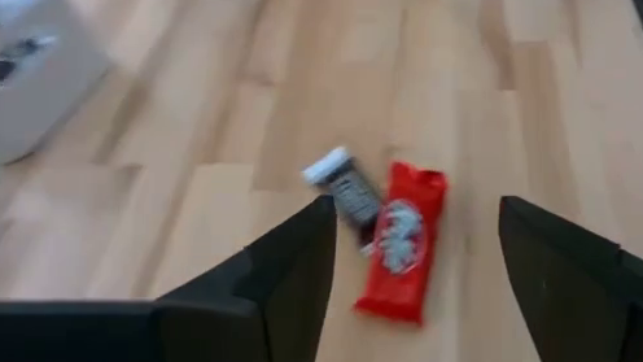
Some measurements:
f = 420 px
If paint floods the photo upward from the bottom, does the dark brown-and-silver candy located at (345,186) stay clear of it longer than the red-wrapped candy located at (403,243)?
yes

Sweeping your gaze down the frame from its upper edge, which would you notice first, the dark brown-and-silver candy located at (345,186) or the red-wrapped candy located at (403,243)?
the dark brown-and-silver candy

